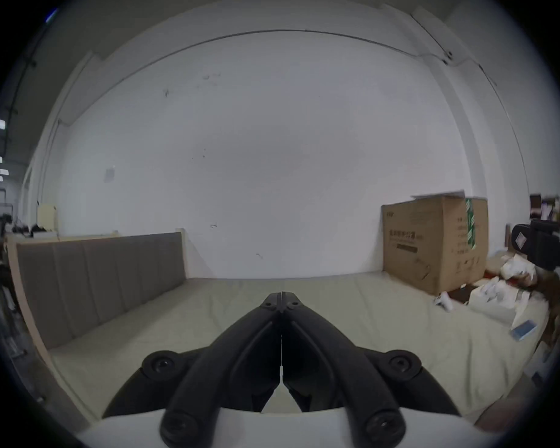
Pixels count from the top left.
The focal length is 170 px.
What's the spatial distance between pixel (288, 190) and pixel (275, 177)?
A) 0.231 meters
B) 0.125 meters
B
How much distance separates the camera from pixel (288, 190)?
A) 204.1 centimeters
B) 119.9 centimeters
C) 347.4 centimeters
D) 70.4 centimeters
B
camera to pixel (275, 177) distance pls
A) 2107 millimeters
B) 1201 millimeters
B
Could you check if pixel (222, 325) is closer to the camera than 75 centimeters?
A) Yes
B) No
A
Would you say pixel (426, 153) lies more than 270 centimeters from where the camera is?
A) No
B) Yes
A
